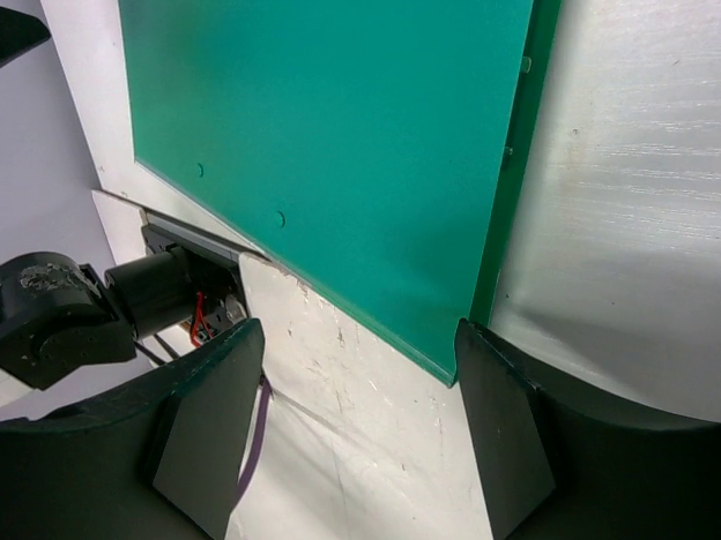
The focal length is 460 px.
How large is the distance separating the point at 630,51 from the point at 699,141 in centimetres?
2.7

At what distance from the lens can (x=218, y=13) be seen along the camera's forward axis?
21.8 centimetres

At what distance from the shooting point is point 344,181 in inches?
7.47

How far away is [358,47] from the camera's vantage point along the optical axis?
161mm

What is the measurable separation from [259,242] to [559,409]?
0.695 ft

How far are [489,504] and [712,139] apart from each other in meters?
0.101

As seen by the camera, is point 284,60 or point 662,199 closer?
point 662,199

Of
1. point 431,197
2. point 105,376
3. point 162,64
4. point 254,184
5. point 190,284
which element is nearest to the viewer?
point 431,197

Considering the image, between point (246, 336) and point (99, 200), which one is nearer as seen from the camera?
point (246, 336)

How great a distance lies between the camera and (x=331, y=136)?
0.613 ft

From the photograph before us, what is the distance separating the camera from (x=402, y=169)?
164 millimetres

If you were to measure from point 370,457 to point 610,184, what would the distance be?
213 mm

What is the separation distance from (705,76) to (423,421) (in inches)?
6.87

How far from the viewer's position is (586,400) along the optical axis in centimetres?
8.0

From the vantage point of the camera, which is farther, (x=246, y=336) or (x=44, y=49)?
(x=44, y=49)

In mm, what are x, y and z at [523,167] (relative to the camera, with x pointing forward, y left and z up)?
(137, -49, 31)

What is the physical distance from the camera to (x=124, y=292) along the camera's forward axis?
0.336 meters

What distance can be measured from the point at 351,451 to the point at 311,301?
10.4 cm

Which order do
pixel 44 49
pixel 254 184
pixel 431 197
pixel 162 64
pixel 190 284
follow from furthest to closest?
pixel 44 49, pixel 190 284, pixel 162 64, pixel 254 184, pixel 431 197

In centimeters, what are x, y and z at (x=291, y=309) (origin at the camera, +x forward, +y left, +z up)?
(28.3, 4.3, -2.5)

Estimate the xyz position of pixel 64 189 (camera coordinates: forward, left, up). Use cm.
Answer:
(56.4, 37.3, 10.1)

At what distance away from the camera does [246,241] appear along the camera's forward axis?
0.305 meters

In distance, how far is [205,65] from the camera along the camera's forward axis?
0.795 ft
